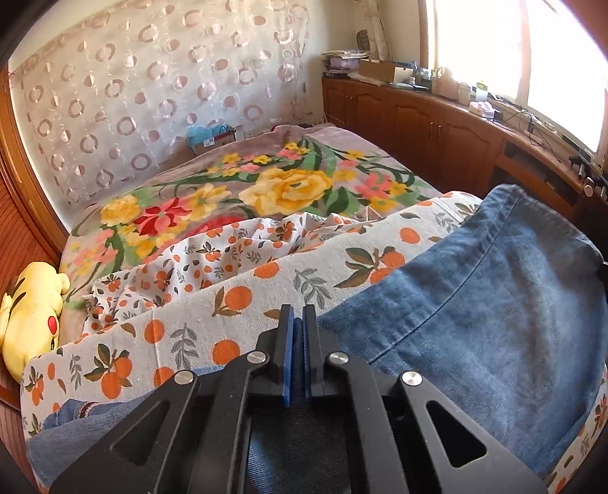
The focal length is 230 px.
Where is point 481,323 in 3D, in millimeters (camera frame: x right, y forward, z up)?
(130, 123, -49)

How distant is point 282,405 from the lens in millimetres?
65

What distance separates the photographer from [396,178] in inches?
28.91

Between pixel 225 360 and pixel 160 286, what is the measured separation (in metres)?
0.400

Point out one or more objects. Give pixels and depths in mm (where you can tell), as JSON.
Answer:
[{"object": "wooden cabinet", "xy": [441, 131], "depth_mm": 928}, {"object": "yellow plush toy", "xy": [32, 315]}, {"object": "orange-print sheet", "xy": [243, 289], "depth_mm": 170}, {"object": "floral blanket", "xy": [289, 182], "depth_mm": 736}, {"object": "blue pants", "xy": [494, 289], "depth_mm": 137}]

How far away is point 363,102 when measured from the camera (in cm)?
130.3

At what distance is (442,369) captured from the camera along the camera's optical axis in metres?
0.107

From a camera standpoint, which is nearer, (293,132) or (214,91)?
(293,132)

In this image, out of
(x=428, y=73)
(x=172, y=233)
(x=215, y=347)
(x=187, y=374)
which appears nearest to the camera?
(x=187, y=374)

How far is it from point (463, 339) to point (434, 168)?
51.17 inches

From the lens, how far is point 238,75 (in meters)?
1.243

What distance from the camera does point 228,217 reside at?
2.108 feet

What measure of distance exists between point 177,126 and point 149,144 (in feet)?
0.776

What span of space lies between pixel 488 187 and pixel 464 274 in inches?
43.91

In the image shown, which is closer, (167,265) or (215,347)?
(215,347)

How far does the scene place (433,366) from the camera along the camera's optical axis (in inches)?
4.34

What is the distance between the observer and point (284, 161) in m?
0.849

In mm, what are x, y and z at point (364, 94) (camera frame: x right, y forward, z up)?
(447, 1250, 1068)
